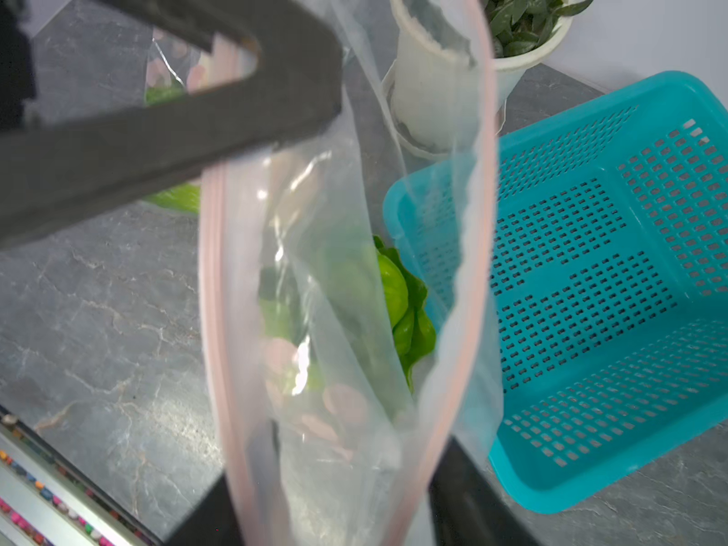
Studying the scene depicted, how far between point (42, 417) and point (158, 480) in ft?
0.475

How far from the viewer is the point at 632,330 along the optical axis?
0.362 meters

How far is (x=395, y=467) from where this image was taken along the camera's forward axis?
0.059 meters

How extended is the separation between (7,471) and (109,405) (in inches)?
4.34

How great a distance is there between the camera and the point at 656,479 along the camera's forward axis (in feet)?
1.096

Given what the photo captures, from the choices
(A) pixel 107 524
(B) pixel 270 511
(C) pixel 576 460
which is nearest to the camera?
(B) pixel 270 511

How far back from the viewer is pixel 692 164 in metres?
0.336

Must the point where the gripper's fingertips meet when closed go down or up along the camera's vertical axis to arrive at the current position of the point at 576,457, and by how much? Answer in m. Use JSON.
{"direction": "down", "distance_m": 0.086}

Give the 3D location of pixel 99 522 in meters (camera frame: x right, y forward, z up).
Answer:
(-0.265, 0.296, -0.232)

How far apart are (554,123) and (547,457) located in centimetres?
28.1

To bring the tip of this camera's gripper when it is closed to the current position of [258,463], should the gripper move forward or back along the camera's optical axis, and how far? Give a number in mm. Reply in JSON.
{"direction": "back", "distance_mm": 46}

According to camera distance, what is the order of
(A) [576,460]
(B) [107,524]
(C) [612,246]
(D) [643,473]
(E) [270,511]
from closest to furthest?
(E) [270,511], (A) [576,460], (B) [107,524], (D) [643,473], (C) [612,246]

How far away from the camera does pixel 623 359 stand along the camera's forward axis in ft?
1.148

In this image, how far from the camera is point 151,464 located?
310 mm

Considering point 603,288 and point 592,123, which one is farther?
point 603,288

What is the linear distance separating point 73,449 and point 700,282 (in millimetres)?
704

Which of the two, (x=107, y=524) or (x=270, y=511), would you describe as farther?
(x=107, y=524)

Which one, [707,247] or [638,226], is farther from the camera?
[638,226]

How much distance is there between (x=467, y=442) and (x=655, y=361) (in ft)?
0.782

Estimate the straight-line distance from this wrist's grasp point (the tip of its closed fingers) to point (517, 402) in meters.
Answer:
0.298

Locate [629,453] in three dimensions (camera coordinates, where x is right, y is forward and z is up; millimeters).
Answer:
(200, 246, -127)

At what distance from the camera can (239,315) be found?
46 mm

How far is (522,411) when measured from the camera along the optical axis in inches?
12.82

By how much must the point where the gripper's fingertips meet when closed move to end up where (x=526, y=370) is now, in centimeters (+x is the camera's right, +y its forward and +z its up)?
(17.9, 24.8, -4.9)

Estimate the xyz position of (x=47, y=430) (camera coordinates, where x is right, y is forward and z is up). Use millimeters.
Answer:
(-339, 311, -156)

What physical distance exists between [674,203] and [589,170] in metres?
0.089

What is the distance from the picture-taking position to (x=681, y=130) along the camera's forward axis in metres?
0.330
